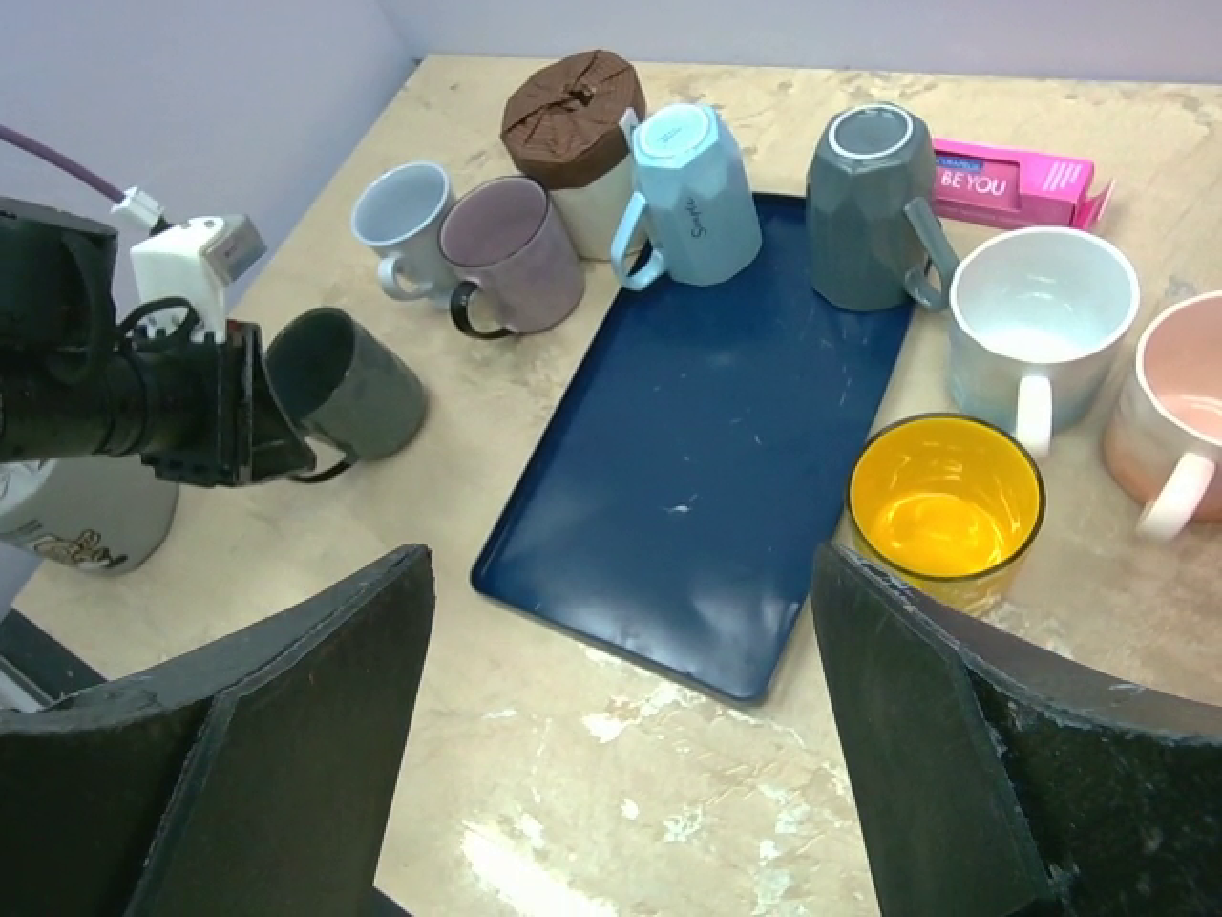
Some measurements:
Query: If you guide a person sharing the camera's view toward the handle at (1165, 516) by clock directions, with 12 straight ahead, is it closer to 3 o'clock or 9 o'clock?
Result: 3 o'clock
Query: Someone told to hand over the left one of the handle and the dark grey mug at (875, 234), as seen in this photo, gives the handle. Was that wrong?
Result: yes
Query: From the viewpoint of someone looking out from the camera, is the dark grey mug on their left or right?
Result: right
